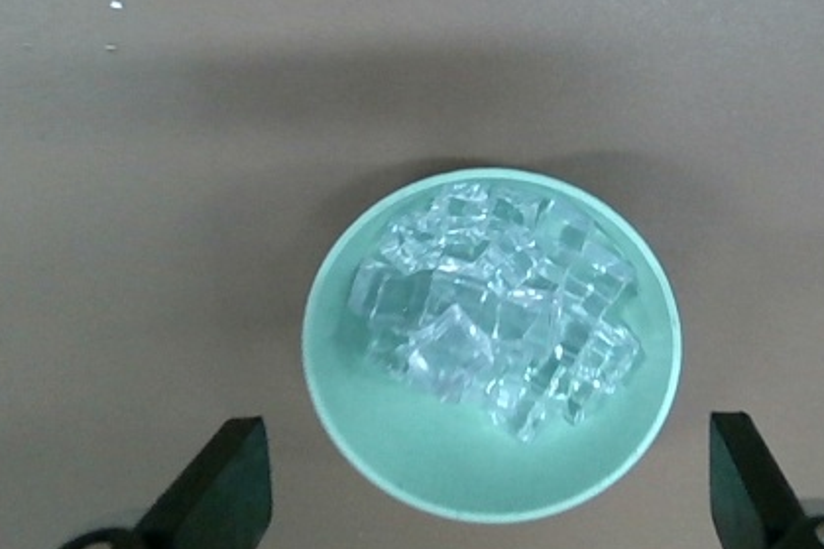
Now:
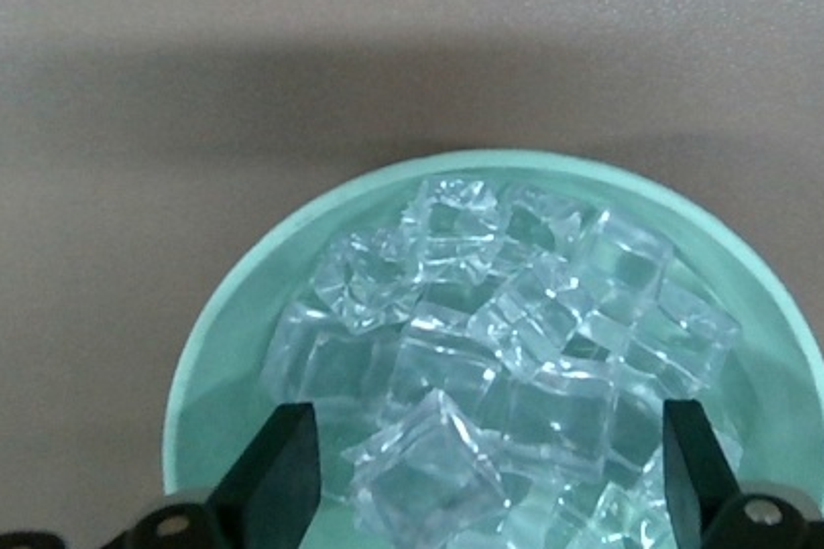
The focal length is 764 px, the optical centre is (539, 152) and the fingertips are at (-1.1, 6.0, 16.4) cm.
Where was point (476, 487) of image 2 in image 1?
[479, 360]
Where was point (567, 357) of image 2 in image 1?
[532, 288]
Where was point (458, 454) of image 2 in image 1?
[467, 341]
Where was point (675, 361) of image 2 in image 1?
[596, 290]
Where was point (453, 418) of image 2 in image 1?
[463, 321]
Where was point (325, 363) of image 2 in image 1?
[388, 293]
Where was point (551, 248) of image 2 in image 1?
[520, 223]
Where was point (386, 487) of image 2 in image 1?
[425, 355]
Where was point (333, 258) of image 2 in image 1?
[391, 231]
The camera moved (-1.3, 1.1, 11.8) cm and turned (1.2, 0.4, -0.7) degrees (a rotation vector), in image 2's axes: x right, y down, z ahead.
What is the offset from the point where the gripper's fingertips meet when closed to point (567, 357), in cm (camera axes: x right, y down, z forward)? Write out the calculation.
In image 1: (532, 288)
Lens distortion: small
Corrected for the turn = (532, 288) rotated by (-1.2, -0.4, 0.7) degrees = (525, 304)
Shift in y = 304 - 357 = -53 px
Pixels from centre = 304 - 152 = 152 px
Depth = (focal length × move down - pixels from centre × move ahead) / shift = (764 × 1.1 - 152 × 11.8) / (-53) = (840.4 - 1793.6) / (-53) = -953.2 / (-53) = 18.0 cm
Right of the camera = (x - centre x) × depth / focal length = (567 - 539) × 18.0 / 764 = 0.7 cm
Down from the camera = (y - centre y) × depth / focal length = (357 - 152) × 18.0 / 764 = 4.8 cm
Offset = (right, down, depth) - fingertips = (0.7, 4.8, 18.0) - (-1.1, 6.0, 16.4) = (1.8, -1.2, 1.6) cm
Would closing now pinch that exact spot? no
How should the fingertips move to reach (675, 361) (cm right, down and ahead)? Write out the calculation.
In image 1: (596, 290)
Lens distortion: small
Corrected for the turn = (596, 290) rotated by (-1.2, -0.4, 0.7) degrees = (589, 307)
Shift in x = 589 - 675 = -86 px
Pixels from centre = 589 - 539 = 50 px
Depth = (focal length × move right - pixels from centre × move ahead) / shift = (764 × (-1.3) - 50 × 11.8) / (-86) = (-993.2 - 590) / (-86) = -1583.2 / (-86) = 18.4 cm
Right of the camera = (x - centre x) × depth / focal length = (675 - 539) × 18.4 / 764 = 3.3 cm
Down from the camera = (y - centre y) × depth / focal length = (361 - 152) × 18.4 / 764 = 5.0 cm
Offset = (right, down, depth) - fingertips = (3.3, 5.0, 18.4) - (-1.1, 6.0, 16.4) = (4.4, -1.0, 2.0) cm
Would closing now pinch that exact spot? no
